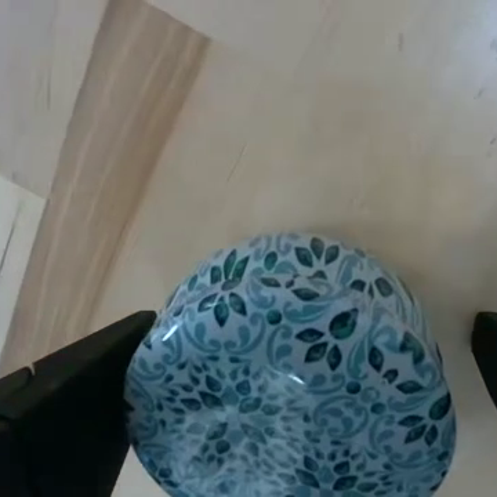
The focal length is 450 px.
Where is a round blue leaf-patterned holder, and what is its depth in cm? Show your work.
Location: (289, 392)
Endpoints: (130, 365), (442, 365)
Span in the image = 442 - 130 = 312 px
Real span ~ 5.5 cm
Depth = focal length * real span / span in the image = 450 * 5.5 / 312 = 7.9 cm
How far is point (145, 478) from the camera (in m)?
0.14
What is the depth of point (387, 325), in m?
0.07
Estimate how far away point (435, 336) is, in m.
0.11
